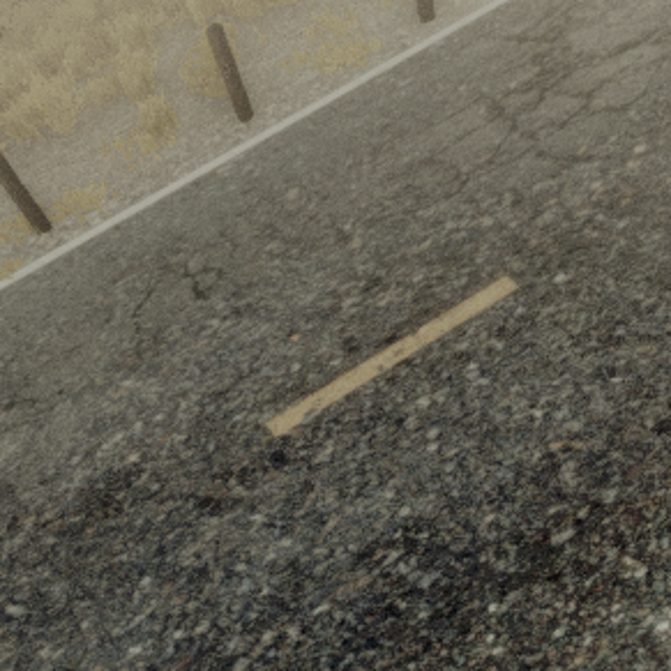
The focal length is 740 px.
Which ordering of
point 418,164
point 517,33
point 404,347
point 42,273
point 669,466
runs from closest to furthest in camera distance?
point 669,466, point 404,347, point 418,164, point 42,273, point 517,33

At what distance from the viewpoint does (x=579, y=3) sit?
848cm

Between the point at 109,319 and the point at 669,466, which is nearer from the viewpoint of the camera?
the point at 669,466

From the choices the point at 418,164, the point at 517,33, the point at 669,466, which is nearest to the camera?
the point at 669,466

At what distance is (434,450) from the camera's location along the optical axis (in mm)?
5087

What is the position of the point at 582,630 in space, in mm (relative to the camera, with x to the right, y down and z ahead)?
(1452, 1733, 4054)

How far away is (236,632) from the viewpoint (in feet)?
14.8

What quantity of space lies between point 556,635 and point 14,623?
3.68m

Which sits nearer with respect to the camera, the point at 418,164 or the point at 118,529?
the point at 118,529

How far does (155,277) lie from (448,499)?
376cm

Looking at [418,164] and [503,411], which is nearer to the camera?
[503,411]

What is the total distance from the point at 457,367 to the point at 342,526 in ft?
4.95

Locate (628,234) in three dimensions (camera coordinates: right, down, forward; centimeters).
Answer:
(230, -74, 601)

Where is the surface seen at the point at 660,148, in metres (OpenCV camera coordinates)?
(2.74, -1.50, 6.58)

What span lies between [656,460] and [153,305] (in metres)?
4.47

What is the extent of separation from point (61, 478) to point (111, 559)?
0.96 m

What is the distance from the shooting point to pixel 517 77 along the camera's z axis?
7848 mm

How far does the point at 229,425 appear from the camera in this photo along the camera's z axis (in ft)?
18.6

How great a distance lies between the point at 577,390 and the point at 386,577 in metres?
1.89

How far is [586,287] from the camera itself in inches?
226

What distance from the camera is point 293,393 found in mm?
5740

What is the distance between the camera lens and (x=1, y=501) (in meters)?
5.73

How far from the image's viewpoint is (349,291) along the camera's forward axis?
250 inches
